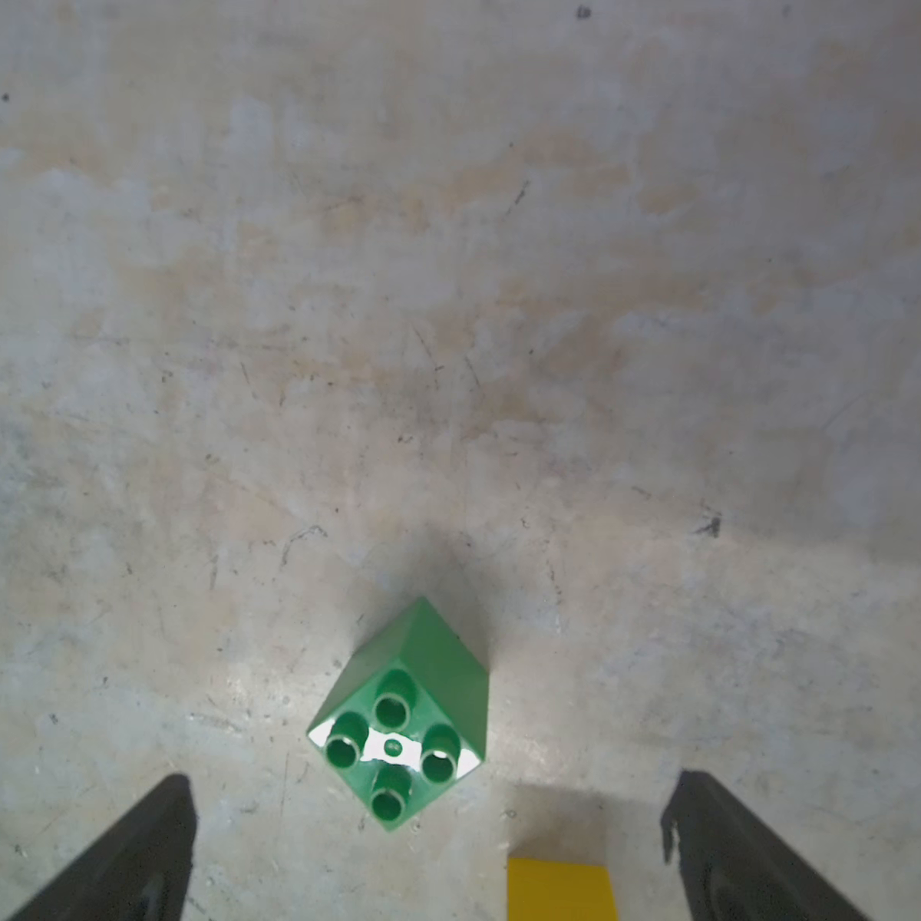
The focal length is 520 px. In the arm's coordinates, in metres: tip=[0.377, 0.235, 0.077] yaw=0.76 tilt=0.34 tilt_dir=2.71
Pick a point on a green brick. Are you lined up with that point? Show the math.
Green brick: pixel (407, 698)
Spot straight below the gripper: (460, 699)
Gap right in the image ~ -0.011 m
Gap up in the image ~ 0.004 m
Image right, in the arm's axes = (cos(yaw), sin(yaw)) = (cos(0.76), sin(0.76)) = (0.725, 0.689)
Image up, in the arm's axes = (-sin(yaw), cos(yaw)) = (-0.689, 0.725)
Move = gap right * image right + gap up * image up = -0.011 * (0.725, 0.689) + 0.004 * (-0.689, 0.725) = (-0.011, -0.005) m
New position = tip + move = (0.377, 0.235) + (-0.011, -0.005) = (0.366, 0.230) m
Distance to move = sqrt((-0.011)**2 + (-0.005)**2) = 0.012 m
Lined up (within 0.02 m)? 0.012 < 0.02, so yes
